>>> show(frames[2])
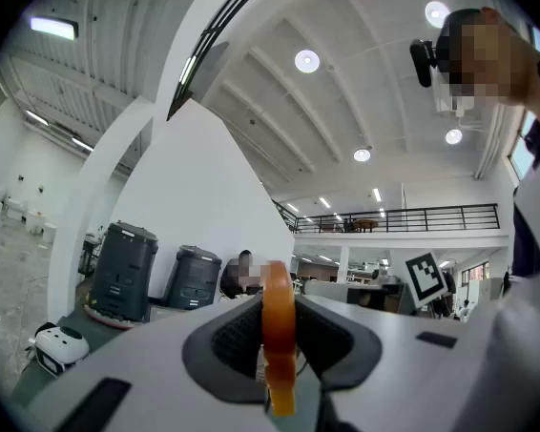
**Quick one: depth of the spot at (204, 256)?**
1.64 metres or so.

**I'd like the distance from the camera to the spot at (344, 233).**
Its depth is about 5.13 metres.

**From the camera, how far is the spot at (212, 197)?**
Looks like 2.63 metres.

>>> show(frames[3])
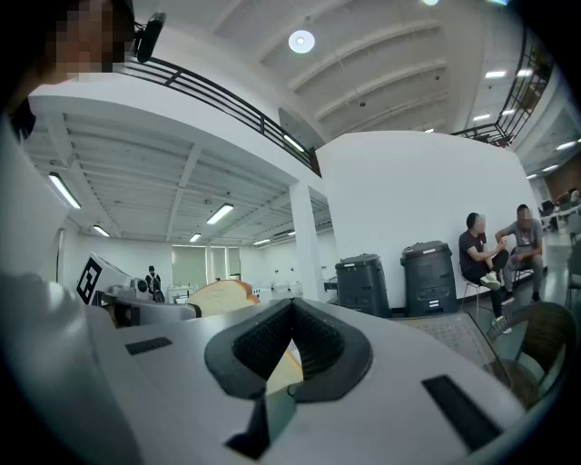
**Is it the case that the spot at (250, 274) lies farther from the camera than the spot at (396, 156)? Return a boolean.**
True

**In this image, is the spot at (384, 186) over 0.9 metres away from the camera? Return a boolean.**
True

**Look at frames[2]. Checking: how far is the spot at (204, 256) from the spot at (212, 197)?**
I'd say 1.32 metres.

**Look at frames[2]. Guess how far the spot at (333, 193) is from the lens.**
Close to 6.94 metres.

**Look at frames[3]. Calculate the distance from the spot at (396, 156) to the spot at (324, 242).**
3.86 metres

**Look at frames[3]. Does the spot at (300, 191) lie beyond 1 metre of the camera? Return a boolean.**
True

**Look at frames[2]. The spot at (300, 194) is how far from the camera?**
Depth: 8.04 metres.

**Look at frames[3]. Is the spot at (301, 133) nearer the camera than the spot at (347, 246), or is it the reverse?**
Pretty sure it's the spot at (347, 246).

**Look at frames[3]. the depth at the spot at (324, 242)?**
The depth is 5.34 metres.

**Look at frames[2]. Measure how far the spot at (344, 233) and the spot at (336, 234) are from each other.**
Roughly 0.33 metres in a straight line.

